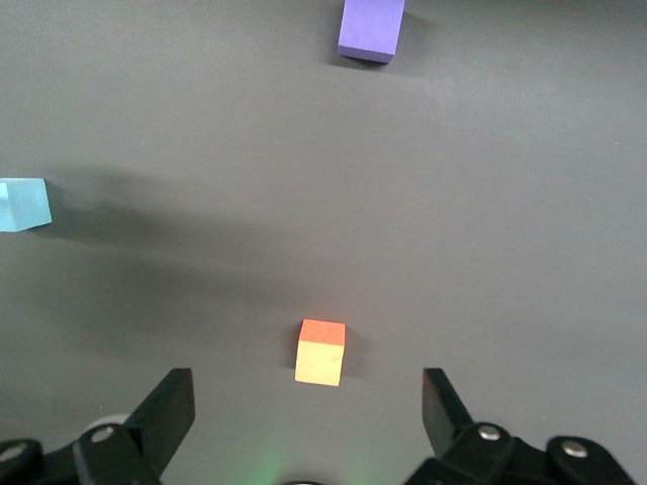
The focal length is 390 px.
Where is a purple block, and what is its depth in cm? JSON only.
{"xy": [370, 27], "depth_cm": 40.4}
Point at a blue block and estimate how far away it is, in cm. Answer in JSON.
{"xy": [23, 204], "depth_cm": 49.9}
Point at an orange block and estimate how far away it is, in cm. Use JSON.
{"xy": [320, 352], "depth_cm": 51.0}
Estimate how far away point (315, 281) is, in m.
0.545
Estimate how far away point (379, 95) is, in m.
0.475
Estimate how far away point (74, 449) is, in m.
0.100
